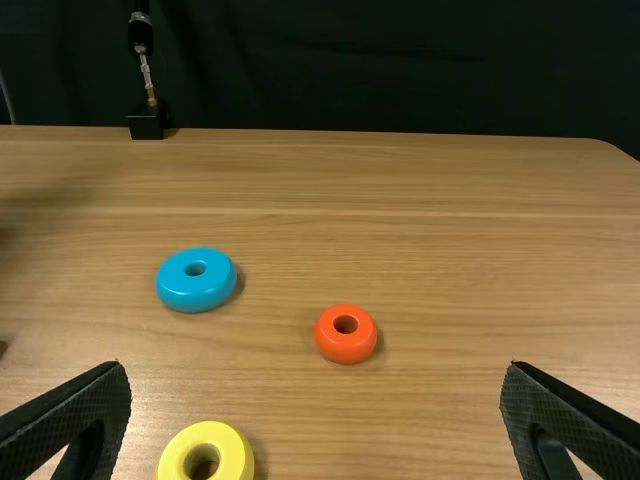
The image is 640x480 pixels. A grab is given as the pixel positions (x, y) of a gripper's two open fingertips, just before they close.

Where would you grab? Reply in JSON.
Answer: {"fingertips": [[144, 297], [248, 274]]}

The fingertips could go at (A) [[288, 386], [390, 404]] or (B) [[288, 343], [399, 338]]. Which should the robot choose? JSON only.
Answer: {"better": "B", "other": "misses"}

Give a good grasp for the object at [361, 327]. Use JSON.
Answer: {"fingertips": [[299, 335], [390, 347]]}

